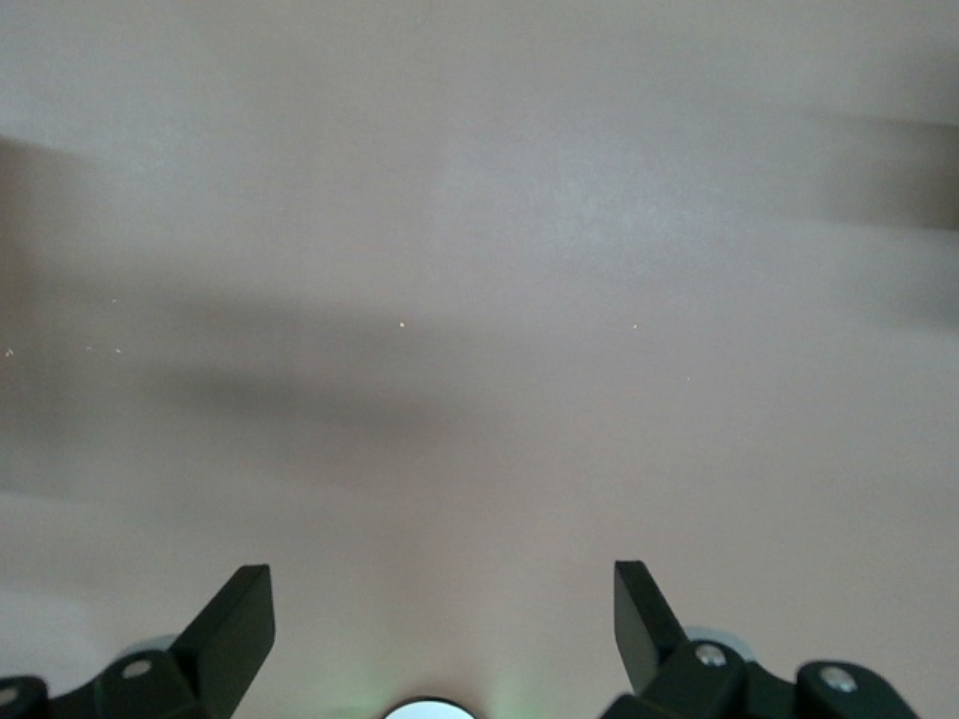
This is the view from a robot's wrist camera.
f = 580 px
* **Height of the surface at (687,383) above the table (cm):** 0.0
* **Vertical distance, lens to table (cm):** 61.3
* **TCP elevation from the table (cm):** 46.5
